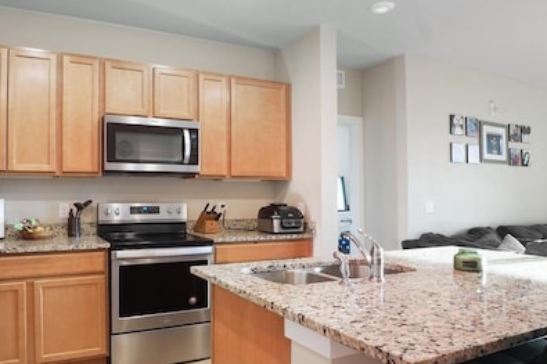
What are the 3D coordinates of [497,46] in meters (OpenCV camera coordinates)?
(2.07, -1.26, 4.35)

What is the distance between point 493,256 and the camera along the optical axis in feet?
7.54

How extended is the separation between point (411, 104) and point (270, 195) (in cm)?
171

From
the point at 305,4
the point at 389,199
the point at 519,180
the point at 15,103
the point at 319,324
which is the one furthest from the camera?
the point at 519,180

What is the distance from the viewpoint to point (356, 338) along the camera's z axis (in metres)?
0.89

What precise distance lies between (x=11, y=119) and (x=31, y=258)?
979 mm

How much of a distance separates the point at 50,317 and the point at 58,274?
0.92 feet

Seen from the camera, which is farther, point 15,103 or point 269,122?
point 269,122

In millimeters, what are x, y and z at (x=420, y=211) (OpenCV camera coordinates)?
(1455, 310, 4459)

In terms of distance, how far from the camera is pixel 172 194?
3.58 m

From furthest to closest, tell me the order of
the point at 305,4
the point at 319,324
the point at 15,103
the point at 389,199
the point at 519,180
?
1. the point at 519,180
2. the point at 389,199
3. the point at 305,4
4. the point at 15,103
5. the point at 319,324

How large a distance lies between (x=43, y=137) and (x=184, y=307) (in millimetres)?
1573

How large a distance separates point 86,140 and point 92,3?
1.01 metres

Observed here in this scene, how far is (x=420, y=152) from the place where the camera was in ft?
14.8

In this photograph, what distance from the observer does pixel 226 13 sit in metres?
3.31

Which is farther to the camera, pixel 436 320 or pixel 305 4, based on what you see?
pixel 305 4

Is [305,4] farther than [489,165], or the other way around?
[489,165]

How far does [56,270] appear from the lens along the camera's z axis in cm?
250

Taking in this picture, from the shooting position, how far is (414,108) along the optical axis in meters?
4.50

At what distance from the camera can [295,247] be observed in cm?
350

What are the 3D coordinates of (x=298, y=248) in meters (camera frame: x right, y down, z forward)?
(0.19, 0.56, 3.52)

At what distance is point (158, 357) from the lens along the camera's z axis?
9.06 ft

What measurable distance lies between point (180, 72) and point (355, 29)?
154 cm
